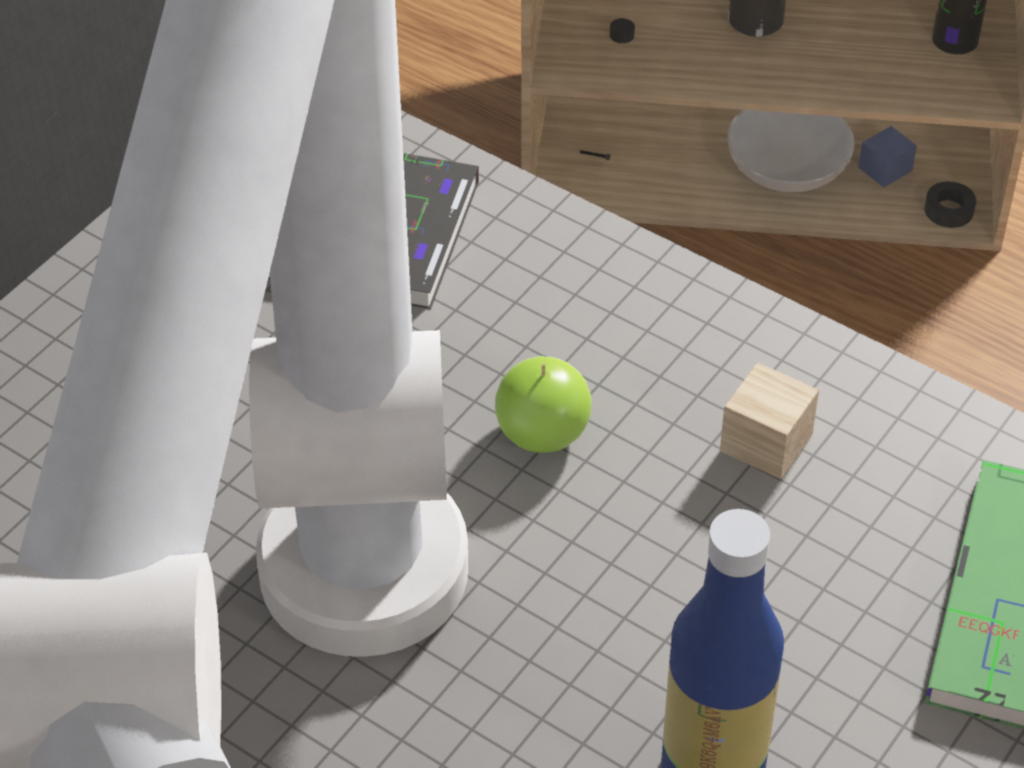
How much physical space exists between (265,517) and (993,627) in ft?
1.46

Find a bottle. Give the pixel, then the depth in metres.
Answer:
(725, 656), 1.180 metres

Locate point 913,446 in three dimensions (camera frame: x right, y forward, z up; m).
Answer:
(0.260, 1.473, -0.041)

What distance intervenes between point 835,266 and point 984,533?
1181 mm

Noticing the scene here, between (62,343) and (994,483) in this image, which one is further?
(62,343)

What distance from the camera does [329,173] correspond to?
1166 mm

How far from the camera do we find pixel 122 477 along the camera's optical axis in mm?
941

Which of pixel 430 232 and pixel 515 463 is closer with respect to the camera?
pixel 515 463

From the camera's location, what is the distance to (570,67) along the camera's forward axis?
8.177ft

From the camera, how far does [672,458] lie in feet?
4.82

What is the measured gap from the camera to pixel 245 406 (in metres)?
1.50

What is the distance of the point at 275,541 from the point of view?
1.38 meters

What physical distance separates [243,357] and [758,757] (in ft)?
1.41

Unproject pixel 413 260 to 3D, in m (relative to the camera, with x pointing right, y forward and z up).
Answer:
(-0.068, 1.562, 0.085)

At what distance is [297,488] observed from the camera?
1.26 m

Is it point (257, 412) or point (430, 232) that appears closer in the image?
point (257, 412)

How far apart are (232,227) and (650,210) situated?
1.65 meters

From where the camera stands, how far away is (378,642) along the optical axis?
1.35 meters
